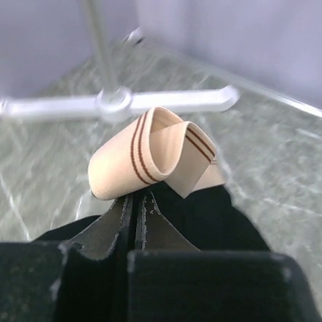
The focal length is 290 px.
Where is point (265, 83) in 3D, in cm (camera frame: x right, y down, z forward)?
(18.4, -13.5, 50.7)

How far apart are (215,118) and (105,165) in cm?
34.0

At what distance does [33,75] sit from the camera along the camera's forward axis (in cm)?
47.9

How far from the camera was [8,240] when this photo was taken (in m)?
0.335

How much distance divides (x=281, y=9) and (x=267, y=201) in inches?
11.00

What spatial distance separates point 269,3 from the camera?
1.381 ft

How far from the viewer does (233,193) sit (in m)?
0.360

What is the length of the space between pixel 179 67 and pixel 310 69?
0.214 m

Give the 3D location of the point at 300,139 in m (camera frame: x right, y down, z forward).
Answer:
(0.195, -0.030, 0.407)

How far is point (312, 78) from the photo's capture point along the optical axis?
453 mm

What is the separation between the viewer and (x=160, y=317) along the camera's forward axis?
0.097 feet

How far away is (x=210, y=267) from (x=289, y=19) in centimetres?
47.7

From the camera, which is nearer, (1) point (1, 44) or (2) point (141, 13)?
(1) point (1, 44)

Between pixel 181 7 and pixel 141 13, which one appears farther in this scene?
pixel 141 13

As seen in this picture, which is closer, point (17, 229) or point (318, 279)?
point (318, 279)

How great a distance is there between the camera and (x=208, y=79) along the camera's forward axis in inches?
19.58

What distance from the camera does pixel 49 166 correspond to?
399 mm
